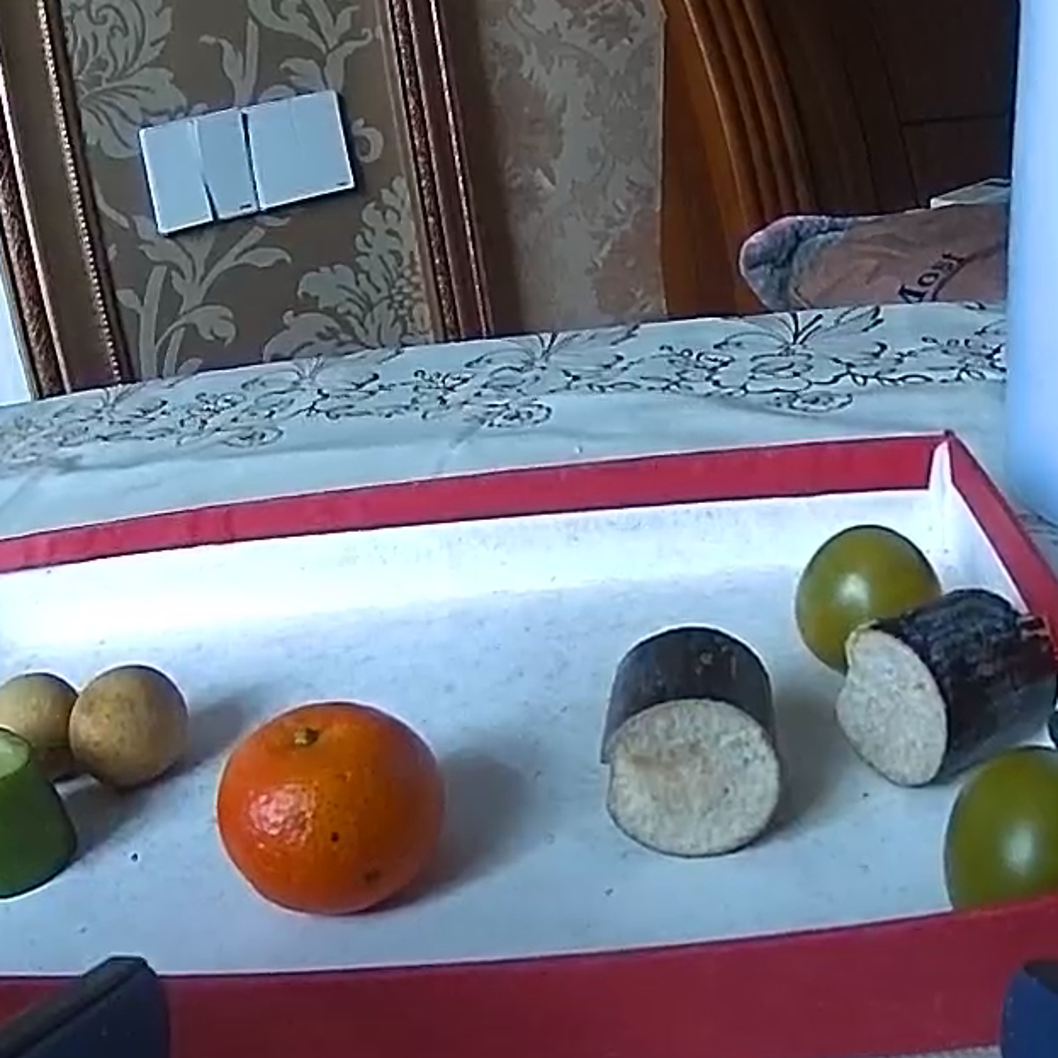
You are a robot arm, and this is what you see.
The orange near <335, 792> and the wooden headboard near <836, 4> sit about 1.230 m from each other.
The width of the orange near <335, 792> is 0.044 m.
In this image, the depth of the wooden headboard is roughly 1.184 m.
